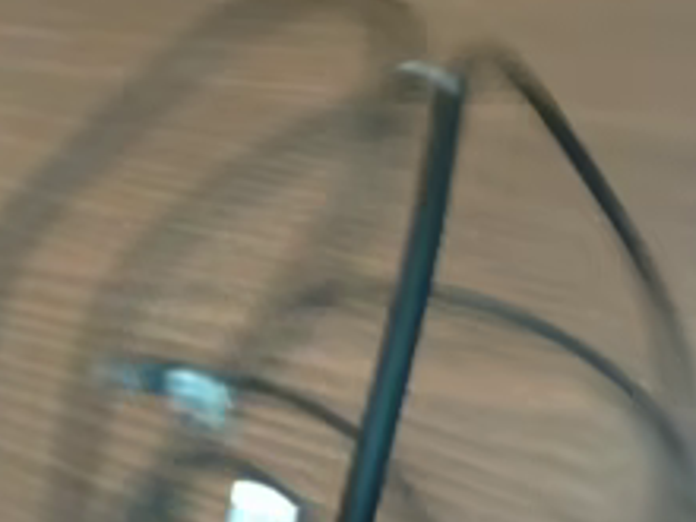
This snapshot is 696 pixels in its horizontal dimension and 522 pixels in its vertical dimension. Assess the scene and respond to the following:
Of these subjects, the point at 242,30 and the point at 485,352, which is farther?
the point at 242,30

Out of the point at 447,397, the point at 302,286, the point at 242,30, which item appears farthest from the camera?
the point at 242,30

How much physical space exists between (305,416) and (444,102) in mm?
123

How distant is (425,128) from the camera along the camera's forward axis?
0.376m

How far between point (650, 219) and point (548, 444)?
79mm

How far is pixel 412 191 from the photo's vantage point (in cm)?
36.7

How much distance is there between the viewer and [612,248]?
0.330 meters

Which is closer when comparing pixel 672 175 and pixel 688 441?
pixel 688 441

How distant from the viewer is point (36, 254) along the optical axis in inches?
16.71

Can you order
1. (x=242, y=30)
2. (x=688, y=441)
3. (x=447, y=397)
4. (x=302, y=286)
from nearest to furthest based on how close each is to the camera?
(x=688, y=441) < (x=447, y=397) < (x=302, y=286) < (x=242, y=30)

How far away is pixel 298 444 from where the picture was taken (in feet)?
1.119

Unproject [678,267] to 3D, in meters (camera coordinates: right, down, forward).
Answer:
(0.101, 0.002, 0.318)

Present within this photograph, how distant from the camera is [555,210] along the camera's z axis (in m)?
0.343

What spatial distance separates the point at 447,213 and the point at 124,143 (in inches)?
5.91

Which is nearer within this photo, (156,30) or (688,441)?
(688,441)

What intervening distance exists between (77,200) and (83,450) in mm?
110

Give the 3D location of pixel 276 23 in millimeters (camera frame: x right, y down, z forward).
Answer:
(-29, -95, 427)

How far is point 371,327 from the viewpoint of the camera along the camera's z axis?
1.148ft

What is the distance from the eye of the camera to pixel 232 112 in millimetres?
416

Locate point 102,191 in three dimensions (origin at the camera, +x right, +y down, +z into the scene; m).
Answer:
(-0.101, -0.028, 0.425)

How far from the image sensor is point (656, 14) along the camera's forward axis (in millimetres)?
360

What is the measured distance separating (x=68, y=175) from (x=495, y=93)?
183 millimetres

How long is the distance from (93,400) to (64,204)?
0.093 m
